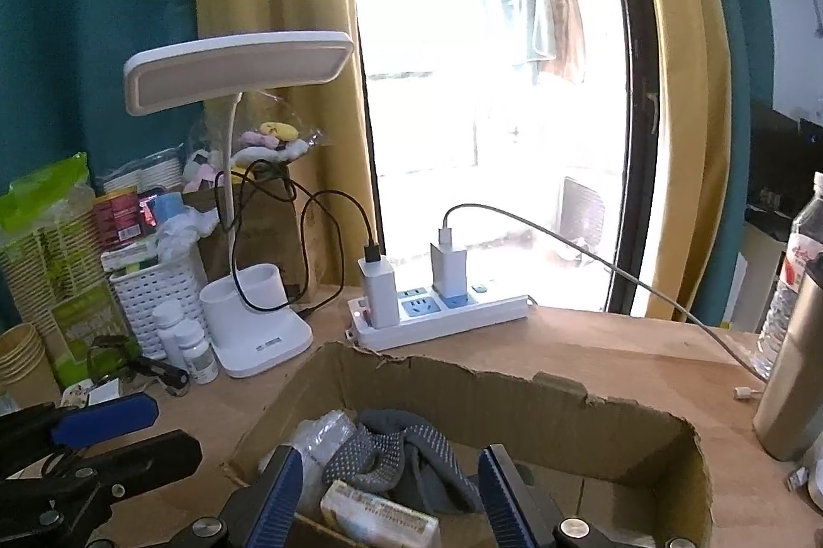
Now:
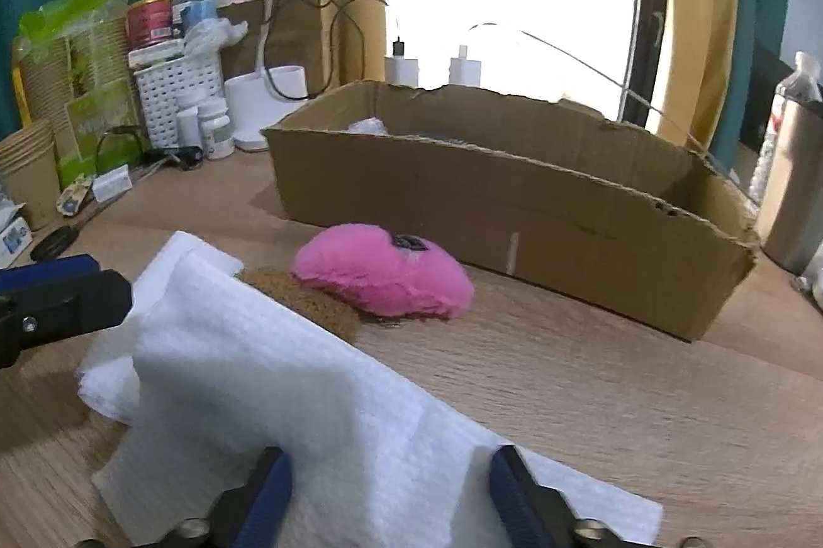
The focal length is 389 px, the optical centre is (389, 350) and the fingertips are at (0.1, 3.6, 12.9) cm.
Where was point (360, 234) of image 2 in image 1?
out of view
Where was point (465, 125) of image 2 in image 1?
[435, 399]
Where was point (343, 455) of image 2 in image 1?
out of view
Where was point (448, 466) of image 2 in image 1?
out of view
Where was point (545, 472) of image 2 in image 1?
out of view
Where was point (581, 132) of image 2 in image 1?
[558, 412]
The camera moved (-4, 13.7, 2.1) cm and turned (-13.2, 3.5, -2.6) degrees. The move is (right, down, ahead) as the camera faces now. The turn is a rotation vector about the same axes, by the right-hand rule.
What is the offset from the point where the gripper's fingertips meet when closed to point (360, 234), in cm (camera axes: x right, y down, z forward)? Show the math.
In image 1: out of view, so can't triangulate
Depth by eye ≈ 14.5 cm
Right of the camera ≈ -1.1 cm
Down from the camera ≈ -4.5 cm
Offset = (right, down, depth) - fingertips = (-1.1, -4.5, 14.5) - (0.1, 3.6, 12.9) = (-1.2, -8.1, 1.6) cm
Would the fingertips close on that exact spot? no
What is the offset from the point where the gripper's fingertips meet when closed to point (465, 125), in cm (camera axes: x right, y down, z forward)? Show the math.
In image 1: (435, 399)
Lens distortion: too large to triangulate
Depth by eye ≈ 24.2 cm
Right of the camera ≈ 5.5 cm
Down from the camera ≈ -16.2 cm
Offset = (right, down, depth) - fingertips = (5.5, -16.2, 24.2) - (0.1, 3.6, 12.9) = (5.4, -19.8, 11.3) cm
Would the fingertips close on that exact spot? no
